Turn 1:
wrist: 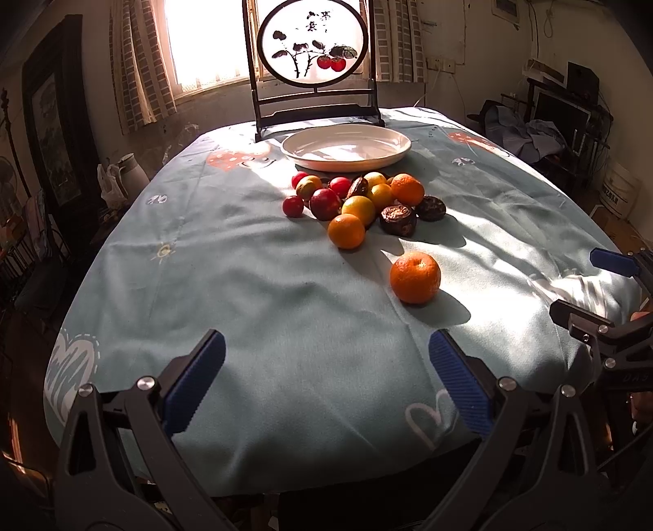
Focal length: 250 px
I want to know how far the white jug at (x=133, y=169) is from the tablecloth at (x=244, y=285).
102 cm
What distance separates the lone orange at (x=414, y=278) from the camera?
20 cm
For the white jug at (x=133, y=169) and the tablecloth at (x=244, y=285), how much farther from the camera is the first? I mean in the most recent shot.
55 cm
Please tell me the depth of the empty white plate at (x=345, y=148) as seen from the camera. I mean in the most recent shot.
49 cm
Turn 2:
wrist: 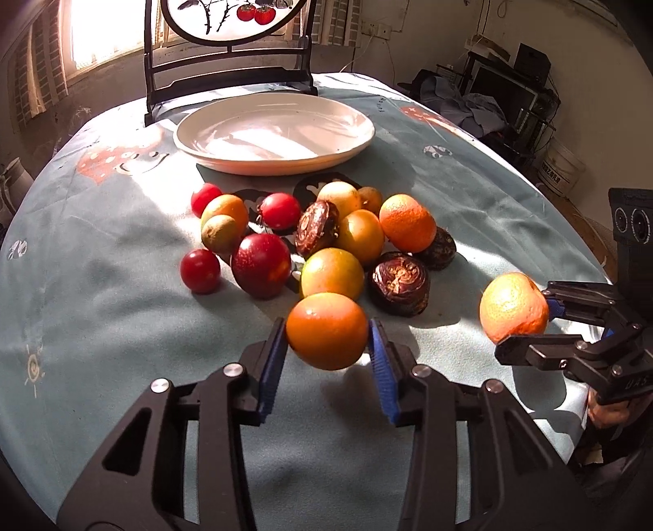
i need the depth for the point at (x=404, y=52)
101 cm
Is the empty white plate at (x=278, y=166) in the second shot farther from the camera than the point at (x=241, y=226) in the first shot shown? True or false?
False
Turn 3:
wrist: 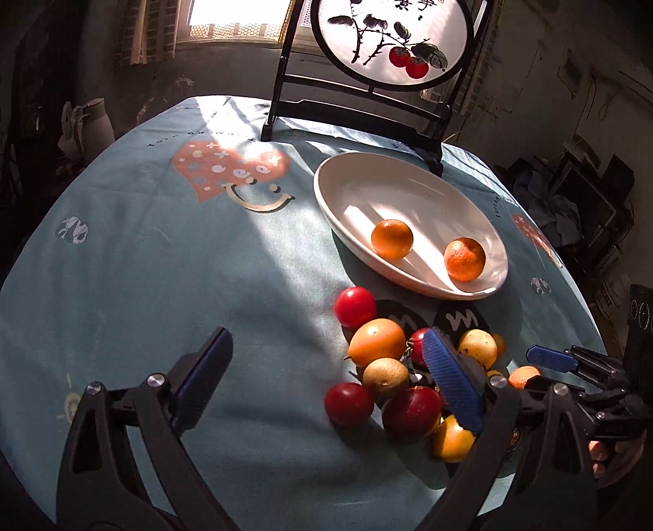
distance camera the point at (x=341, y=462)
12 cm
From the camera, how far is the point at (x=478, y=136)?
102 cm
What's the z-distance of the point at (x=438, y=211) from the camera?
34 cm
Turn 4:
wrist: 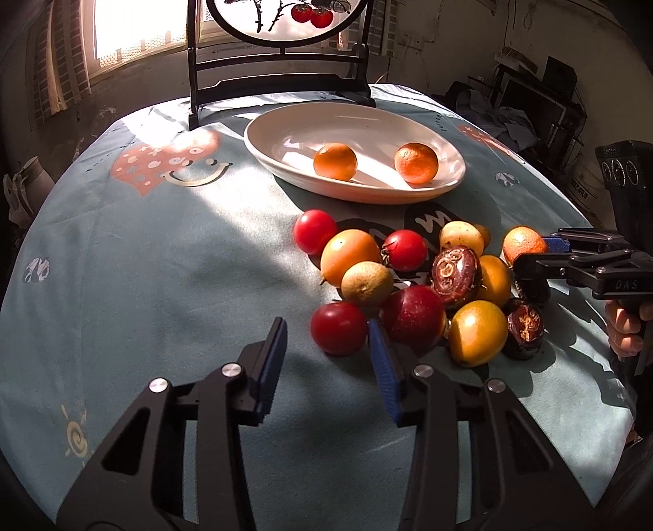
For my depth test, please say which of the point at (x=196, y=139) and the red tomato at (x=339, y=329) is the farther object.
The point at (x=196, y=139)
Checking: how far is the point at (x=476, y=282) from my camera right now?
13 cm
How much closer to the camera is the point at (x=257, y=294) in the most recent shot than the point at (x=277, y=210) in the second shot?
3 cm
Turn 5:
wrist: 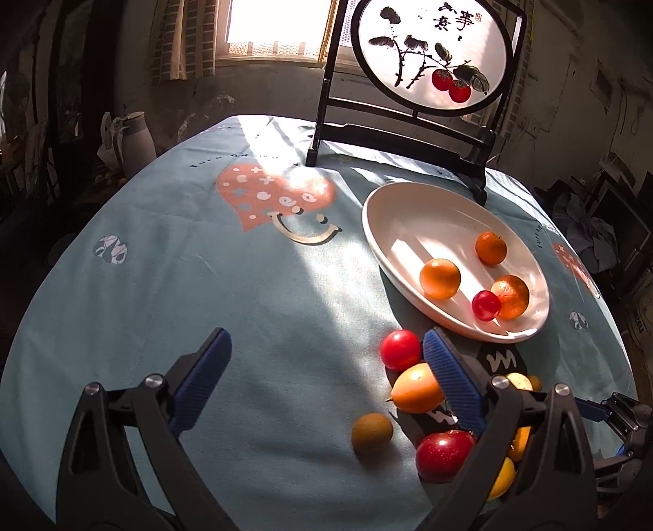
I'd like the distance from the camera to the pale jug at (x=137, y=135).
58 cm
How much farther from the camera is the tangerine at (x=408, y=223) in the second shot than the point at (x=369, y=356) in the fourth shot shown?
3 cm
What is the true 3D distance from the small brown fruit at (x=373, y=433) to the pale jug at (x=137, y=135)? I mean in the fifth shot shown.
96 cm
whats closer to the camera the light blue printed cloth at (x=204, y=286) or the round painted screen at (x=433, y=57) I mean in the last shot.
The light blue printed cloth
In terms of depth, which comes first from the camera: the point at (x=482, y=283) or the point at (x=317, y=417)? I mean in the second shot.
The point at (x=317, y=417)
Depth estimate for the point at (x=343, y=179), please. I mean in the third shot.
31 cm
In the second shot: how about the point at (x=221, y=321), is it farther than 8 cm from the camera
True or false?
True
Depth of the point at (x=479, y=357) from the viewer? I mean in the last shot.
18 cm
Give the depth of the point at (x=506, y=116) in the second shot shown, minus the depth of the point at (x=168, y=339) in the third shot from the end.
86 cm
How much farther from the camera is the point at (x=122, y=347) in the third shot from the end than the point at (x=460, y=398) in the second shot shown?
6 cm
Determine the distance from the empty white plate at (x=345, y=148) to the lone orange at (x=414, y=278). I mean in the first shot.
39 cm
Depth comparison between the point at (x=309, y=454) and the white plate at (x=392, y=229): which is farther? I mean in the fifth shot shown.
The white plate at (x=392, y=229)
